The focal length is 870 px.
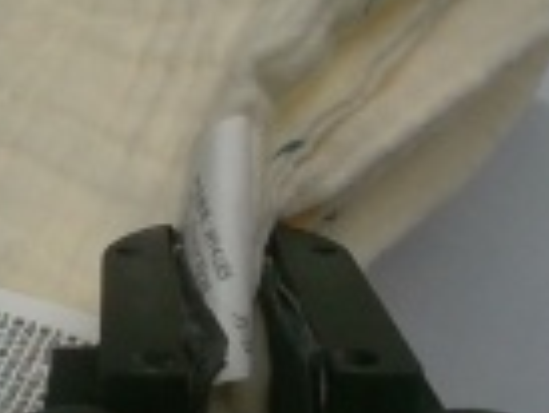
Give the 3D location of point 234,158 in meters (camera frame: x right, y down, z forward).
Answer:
(-0.005, -0.005, 0.102)

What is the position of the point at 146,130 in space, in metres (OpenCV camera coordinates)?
(-0.019, -0.011, 0.128)

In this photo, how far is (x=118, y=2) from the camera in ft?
0.462

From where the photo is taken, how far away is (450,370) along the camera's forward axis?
0.585ft

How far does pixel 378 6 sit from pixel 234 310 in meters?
0.051

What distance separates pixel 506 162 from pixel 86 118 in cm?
10.7

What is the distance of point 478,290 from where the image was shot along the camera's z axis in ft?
0.615

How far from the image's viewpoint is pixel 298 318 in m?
0.088

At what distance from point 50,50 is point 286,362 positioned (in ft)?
0.254

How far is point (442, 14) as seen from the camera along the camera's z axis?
131 mm

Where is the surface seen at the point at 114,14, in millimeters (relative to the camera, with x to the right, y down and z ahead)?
(-26, -31, 140)

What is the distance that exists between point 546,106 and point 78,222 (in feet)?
0.415

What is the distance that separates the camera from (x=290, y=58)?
11.5 cm

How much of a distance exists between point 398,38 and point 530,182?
89mm

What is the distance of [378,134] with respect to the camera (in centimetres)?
12.4

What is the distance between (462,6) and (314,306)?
6.3 cm

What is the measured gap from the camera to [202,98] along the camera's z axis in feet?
0.414

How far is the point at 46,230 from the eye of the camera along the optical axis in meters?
0.128
